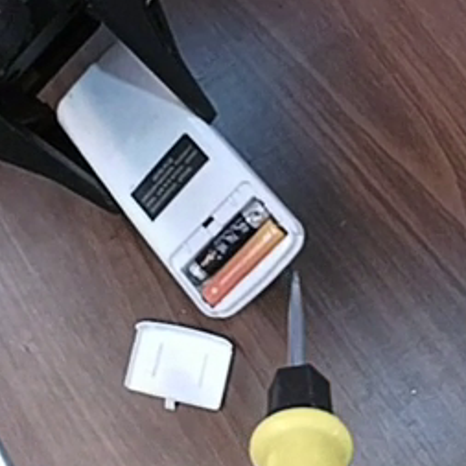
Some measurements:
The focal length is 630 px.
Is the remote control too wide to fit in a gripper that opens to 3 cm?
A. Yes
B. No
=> A. Yes
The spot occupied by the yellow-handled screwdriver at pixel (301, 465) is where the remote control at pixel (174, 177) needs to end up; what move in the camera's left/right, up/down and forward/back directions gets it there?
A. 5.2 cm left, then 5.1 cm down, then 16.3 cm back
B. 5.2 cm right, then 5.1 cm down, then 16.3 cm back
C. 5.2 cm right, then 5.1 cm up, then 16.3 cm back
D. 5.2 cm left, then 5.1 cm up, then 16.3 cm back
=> B. 5.2 cm right, then 5.1 cm down, then 16.3 cm back
